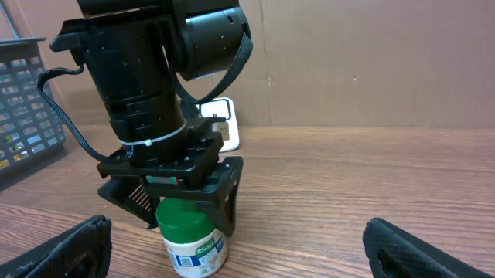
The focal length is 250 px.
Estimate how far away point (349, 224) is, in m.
0.326
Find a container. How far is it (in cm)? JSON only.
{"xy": [195, 242], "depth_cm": 24.7}
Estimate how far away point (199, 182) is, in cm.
20.2
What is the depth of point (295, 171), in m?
0.453
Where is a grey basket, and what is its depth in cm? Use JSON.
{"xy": [32, 130], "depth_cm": 55.3}
